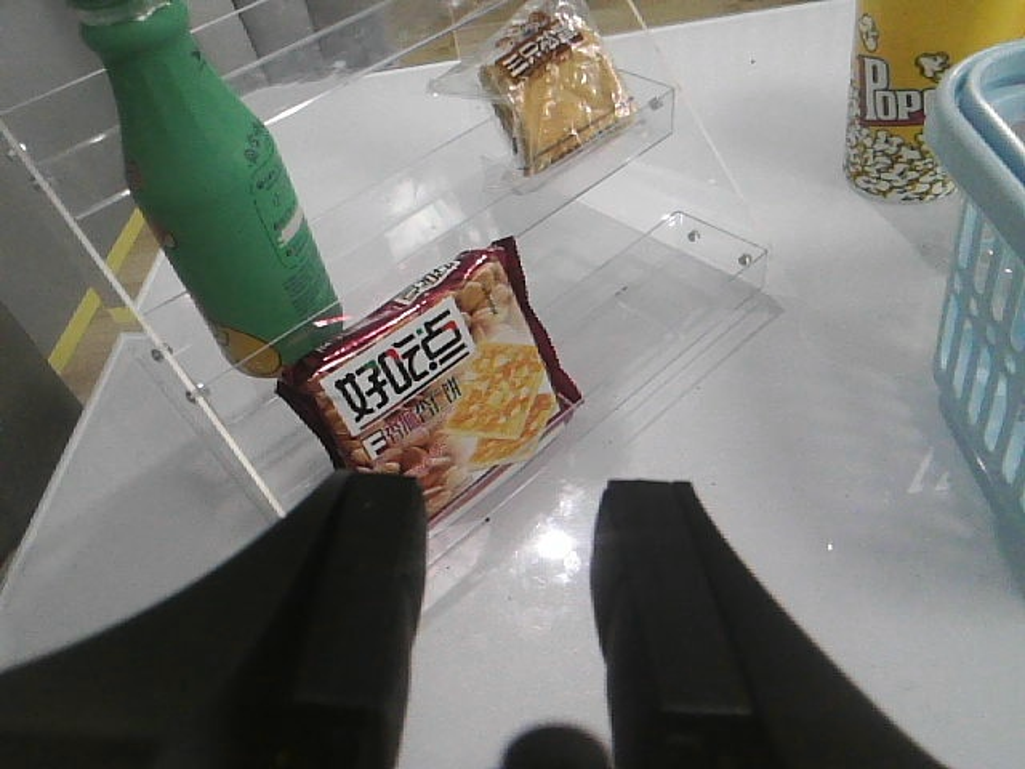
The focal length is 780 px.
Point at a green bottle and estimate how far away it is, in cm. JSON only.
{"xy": [204, 169], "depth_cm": 33.2}
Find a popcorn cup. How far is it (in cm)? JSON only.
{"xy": [908, 40], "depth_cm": 50.2}
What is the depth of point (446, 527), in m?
0.45
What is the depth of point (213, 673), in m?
0.07
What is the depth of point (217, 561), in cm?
45.9
